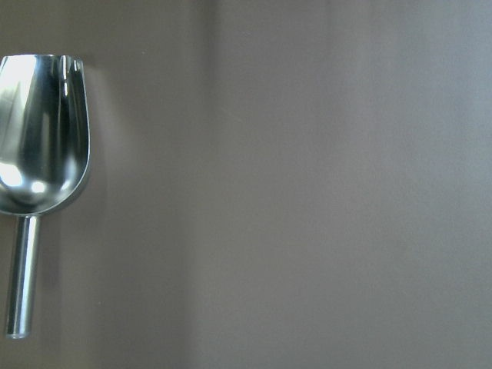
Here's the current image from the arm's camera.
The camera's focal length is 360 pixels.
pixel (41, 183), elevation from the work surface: 2.1 cm
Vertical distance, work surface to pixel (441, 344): 0.0 cm
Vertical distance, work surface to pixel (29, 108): 1.8 cm
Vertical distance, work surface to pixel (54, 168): 1.7 cm
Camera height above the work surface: 32.7 cm
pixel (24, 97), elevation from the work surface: 1.7 cm
